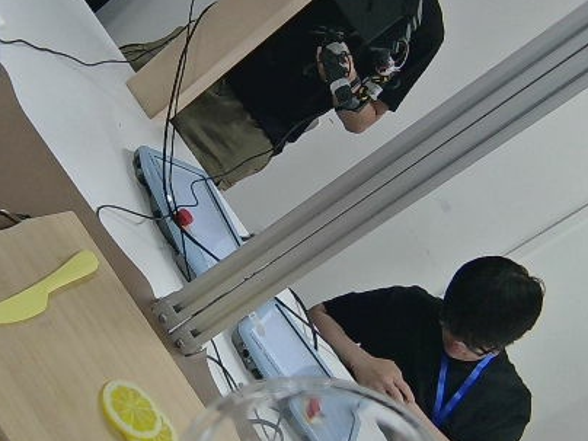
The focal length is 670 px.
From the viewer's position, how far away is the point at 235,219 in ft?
4.538

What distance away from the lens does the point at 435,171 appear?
0.631 m

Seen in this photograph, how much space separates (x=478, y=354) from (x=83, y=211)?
1156mm

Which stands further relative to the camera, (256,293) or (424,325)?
(424,325)

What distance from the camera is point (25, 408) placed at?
1.535 feet

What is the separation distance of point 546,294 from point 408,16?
1.607m

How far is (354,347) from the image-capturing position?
164.9cm

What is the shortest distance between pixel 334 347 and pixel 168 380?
3.464 feet

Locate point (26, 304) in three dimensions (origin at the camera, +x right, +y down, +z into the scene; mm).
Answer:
(-214, 68, 527)

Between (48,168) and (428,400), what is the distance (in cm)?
119.9

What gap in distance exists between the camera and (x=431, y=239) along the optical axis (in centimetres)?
257.2

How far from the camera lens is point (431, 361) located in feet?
5.442

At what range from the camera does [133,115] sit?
1286 millimetres

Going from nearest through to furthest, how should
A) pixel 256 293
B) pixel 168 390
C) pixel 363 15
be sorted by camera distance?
pixel 168 390 < pixel 256 293 < pixel 363 15

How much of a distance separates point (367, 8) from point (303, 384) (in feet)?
3.829

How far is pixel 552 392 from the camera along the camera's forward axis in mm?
2584

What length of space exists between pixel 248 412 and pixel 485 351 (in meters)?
1.529

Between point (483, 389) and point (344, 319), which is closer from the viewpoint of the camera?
point (483, 389)

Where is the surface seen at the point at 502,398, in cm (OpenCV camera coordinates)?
(49.7, 42.4, 164.7)

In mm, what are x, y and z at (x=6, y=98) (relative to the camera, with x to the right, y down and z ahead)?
(-317, -135, 722)

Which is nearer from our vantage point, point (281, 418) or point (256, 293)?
point (281, 418)

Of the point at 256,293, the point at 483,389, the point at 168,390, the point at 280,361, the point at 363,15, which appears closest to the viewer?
the point at 168,390

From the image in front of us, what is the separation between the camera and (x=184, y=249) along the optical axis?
1.056 meters
